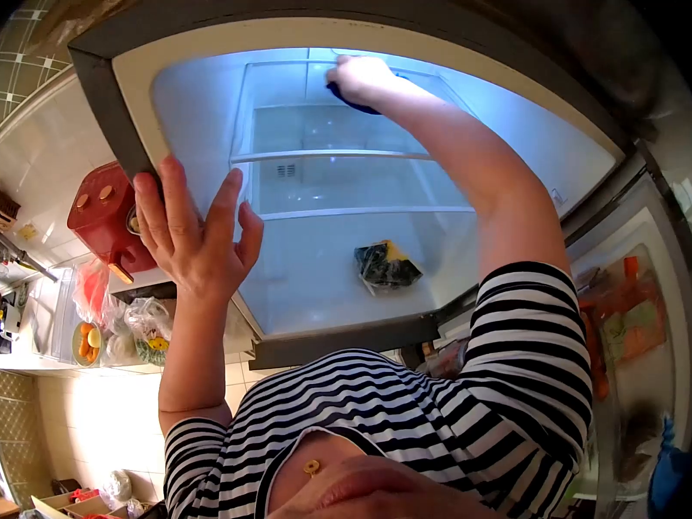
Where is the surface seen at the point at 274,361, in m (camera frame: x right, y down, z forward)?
(-0.166, 0.238, 0.572)

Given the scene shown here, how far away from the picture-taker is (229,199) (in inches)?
7.54

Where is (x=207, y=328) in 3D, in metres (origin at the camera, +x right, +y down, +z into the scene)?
(-0.141, 0.070, 0.239)

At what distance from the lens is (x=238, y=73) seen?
36.3cm

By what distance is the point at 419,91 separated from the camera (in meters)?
0.276

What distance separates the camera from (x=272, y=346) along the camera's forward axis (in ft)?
1.973

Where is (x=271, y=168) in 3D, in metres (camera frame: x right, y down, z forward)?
(-0.217, -0.274, 0.734)

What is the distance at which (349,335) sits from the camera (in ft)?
2.046

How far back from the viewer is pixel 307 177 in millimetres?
783

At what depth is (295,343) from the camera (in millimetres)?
607

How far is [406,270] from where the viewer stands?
63.0 centimetres

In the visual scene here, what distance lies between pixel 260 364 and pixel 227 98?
56.5 centimetres

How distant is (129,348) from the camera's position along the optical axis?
734 millimetres
